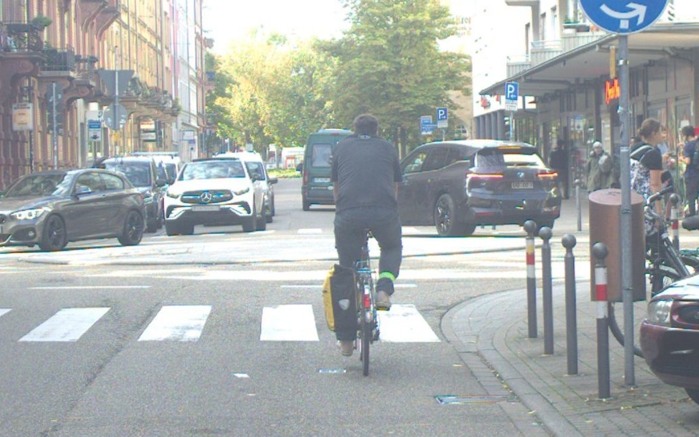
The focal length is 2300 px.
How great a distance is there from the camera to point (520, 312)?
2175 centimetres

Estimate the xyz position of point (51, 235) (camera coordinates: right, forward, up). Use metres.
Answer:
(-4.97, 38.21, -0.29)

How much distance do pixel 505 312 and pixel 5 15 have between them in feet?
129

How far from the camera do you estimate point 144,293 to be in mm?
25035

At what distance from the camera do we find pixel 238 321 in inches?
823

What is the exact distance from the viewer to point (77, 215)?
3865 centimetres

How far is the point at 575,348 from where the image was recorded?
1773 centimetres

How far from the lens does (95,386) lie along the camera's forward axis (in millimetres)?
15521

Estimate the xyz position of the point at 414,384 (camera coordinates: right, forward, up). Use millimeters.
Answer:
(441, 15698, -1124)

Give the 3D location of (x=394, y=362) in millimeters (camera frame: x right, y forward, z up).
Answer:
(338, 17266, -1072)

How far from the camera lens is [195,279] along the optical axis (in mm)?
27259

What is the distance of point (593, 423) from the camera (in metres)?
13.4

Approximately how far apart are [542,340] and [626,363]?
2234mm

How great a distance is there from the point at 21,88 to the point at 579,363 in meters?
47.1

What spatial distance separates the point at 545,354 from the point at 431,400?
8.92 ft

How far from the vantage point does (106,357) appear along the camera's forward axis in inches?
697
